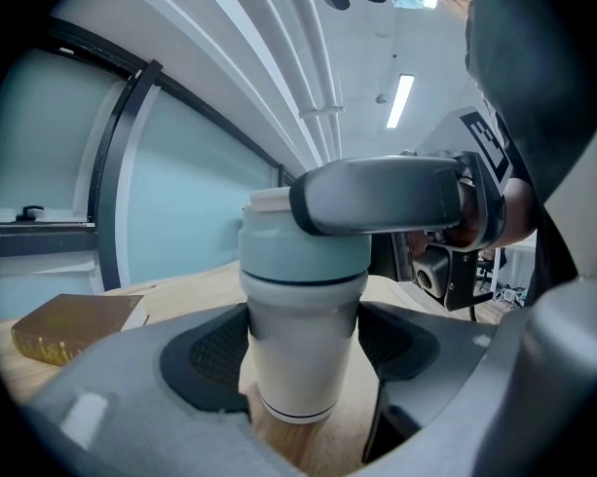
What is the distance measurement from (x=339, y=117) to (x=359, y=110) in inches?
17.18

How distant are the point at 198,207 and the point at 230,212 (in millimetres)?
310

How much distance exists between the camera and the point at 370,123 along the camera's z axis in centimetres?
244.0

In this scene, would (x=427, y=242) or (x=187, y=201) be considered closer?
(x=427, y=242)

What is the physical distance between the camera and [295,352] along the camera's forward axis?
2.83 inches

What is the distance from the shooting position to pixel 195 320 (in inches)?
2.31

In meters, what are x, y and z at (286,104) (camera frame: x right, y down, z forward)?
(-0.111, -1.195, 1.035)

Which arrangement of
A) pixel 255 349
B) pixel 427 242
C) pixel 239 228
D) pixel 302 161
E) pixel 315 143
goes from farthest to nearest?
pixel 302 161 > pixel 315 143 > pixel 239 228 > pixel 427 242 > pixel 255 349

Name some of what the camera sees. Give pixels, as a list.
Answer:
- book (76, 323)

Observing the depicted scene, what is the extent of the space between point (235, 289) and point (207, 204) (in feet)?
2.680

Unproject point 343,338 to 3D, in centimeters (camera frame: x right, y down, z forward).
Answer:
(2.6, 6.0, 7.6)

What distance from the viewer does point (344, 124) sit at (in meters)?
2.604

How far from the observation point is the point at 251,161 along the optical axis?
1.386 m

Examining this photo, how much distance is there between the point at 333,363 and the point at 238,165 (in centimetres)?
146.8

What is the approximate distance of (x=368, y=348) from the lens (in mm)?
74

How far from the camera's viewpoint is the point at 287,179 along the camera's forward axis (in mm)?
2192

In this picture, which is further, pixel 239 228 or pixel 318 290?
pixel 239 228

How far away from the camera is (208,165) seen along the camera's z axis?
0.913 m
